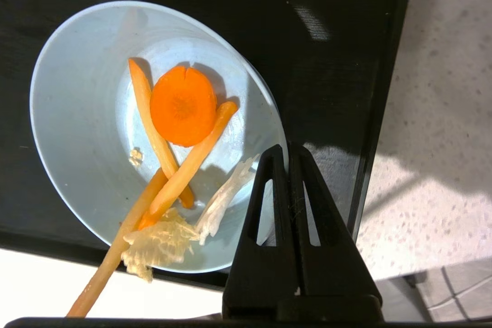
A gripper closing on the carrot slice needs an opening of about 3.5cm.
The real-world distance between the carrot slice and the dish is approximately 6.1cm.
The distance from the camera to the dish is 15.9cm.
